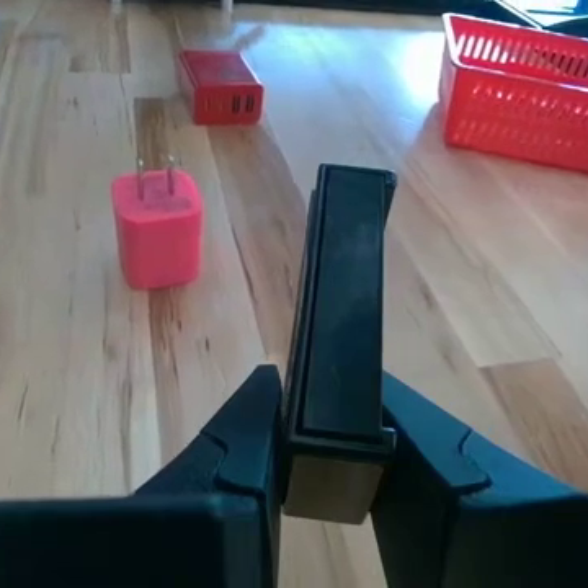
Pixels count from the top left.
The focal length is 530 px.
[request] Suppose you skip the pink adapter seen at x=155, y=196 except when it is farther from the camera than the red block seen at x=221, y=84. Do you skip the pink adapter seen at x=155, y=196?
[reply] Yes
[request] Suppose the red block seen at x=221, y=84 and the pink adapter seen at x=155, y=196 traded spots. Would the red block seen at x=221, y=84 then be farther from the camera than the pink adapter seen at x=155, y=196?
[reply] No
